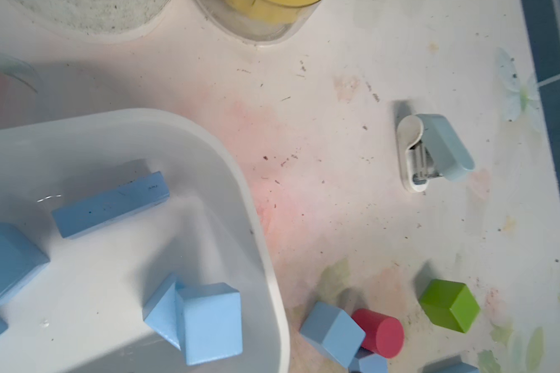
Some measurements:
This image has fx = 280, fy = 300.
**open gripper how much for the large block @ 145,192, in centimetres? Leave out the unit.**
1.6

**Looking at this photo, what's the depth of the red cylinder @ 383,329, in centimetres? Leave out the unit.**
21.5

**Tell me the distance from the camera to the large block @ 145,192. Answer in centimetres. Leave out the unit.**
16.1

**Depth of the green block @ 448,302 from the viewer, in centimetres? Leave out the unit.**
24.7

